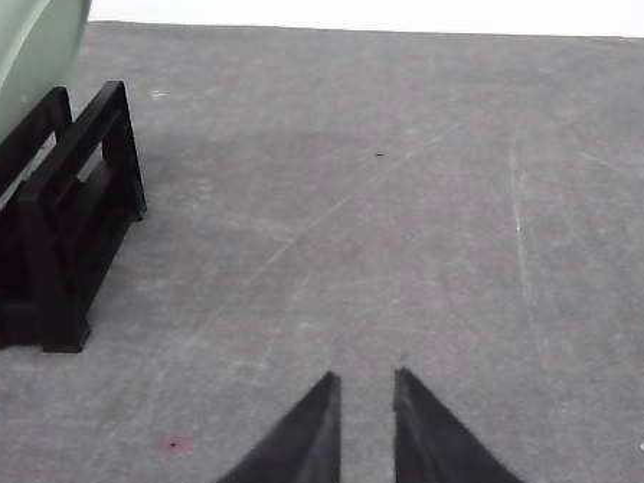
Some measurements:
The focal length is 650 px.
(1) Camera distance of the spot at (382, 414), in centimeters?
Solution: 26.3 cm
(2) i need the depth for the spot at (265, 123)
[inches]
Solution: 19.5 in
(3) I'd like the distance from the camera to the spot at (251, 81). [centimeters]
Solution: 56.5 cm
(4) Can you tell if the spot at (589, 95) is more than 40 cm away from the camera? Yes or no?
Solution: Yes
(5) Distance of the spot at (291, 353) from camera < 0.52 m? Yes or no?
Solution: Yes
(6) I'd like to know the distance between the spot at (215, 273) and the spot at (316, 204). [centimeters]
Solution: 8.7 cm
